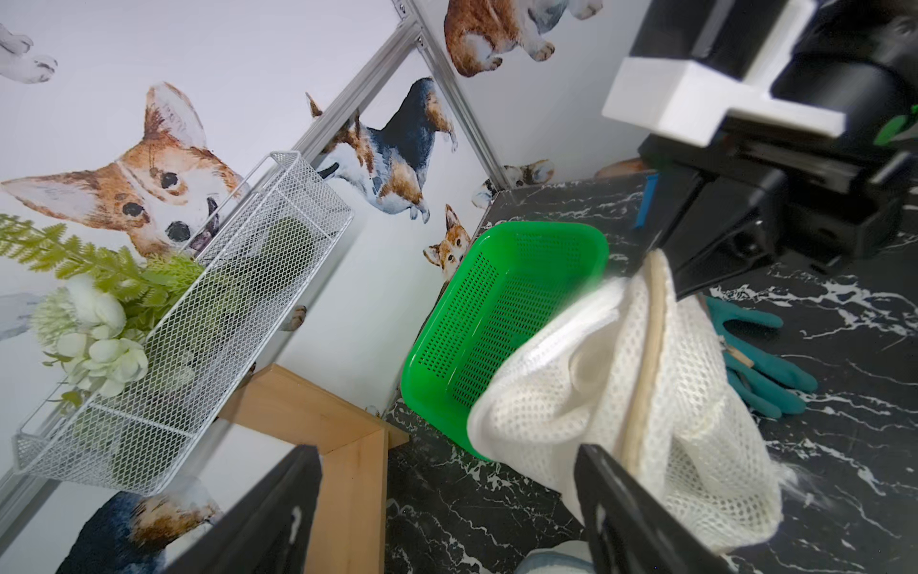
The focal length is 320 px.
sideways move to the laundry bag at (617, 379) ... right 79 mm
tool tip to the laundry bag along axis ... 52 mm
